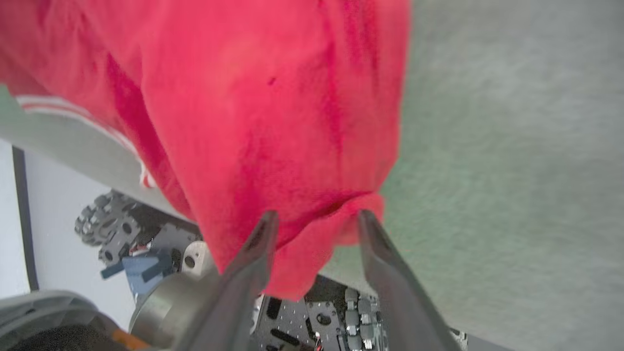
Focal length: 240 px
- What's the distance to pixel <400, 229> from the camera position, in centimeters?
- Roughly 13.8 centimeters.
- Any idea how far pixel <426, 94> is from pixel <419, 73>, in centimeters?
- Roughly 1.0 centimeters in a straight line.
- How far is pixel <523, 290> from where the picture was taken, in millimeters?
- Around 128 millimeters.
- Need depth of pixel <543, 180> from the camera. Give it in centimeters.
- The depth is 10.6 centimeters.
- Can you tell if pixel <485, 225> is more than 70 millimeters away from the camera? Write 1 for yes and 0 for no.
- 1
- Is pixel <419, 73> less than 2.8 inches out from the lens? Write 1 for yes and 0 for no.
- 0
